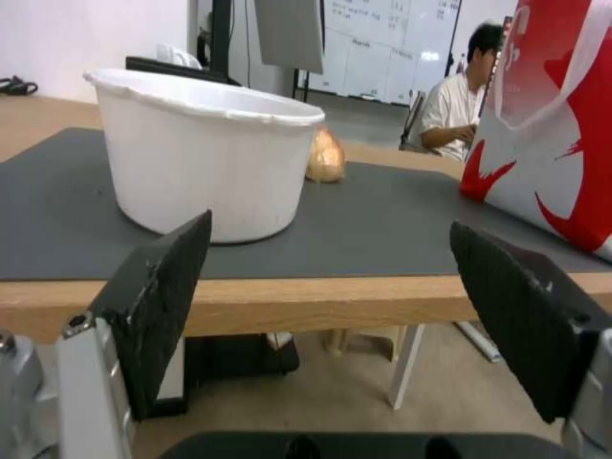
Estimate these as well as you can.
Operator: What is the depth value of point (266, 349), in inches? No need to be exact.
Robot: It's roughly 50in from the lens.
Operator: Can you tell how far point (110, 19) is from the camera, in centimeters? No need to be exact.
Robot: It's roughly 70cm from the lens.
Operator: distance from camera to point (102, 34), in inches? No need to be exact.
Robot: Close to 28in.
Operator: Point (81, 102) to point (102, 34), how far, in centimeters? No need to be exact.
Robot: ~13cm
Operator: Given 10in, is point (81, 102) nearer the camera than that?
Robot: No
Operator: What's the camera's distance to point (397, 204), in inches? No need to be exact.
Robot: I'd estimate 19in.
